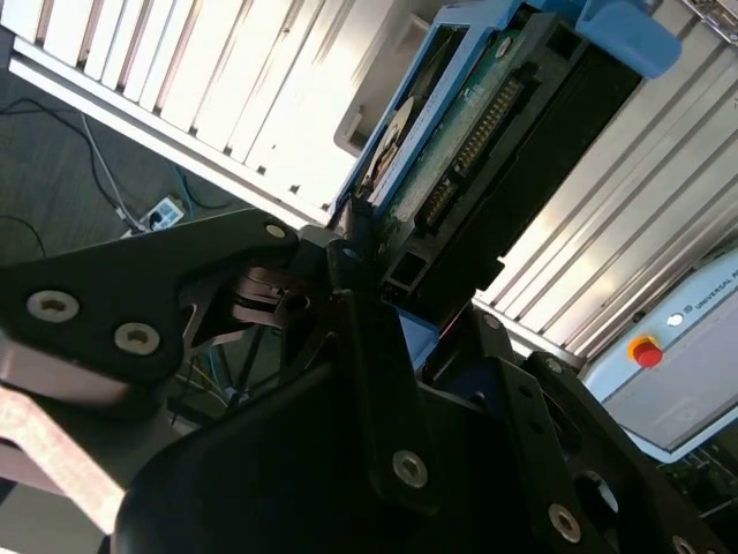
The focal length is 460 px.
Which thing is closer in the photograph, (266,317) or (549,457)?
(549,457)

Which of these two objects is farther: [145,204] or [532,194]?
[145,204]

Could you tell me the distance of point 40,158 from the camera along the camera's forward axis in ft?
4.45

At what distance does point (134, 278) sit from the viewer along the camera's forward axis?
0.08 meters

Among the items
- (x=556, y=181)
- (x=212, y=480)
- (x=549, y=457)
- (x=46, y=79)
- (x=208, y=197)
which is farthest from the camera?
(x=208, y=197)

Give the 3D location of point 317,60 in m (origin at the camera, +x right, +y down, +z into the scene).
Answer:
(-0.048, -0.208, 0.443)

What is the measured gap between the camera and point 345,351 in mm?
90

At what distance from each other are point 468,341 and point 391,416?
0.188 feet

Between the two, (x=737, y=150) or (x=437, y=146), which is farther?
(x=737, y=150)

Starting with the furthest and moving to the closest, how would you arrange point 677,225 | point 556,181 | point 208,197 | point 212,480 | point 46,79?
point 208,197 → point 677,225 → point 46,79 → point 556,181 → point 212,480

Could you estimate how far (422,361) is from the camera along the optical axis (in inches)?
5.20

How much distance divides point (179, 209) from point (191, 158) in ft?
3.26

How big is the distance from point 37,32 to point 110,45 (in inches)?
2.72

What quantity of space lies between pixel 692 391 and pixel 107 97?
30.46 inches

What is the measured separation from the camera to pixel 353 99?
0.45 m

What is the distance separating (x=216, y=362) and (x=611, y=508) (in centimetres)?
157.9

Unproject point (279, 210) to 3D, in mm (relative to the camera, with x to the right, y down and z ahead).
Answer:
(-99, -71, 517)

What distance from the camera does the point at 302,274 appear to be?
0.12 meters

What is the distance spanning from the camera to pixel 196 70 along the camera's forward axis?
449mm

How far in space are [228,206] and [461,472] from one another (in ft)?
4.66

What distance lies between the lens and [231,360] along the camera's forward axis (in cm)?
155.9

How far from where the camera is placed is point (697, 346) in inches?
21.63

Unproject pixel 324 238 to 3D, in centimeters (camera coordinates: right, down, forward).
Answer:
(-1.2, -1.0, 13.0)
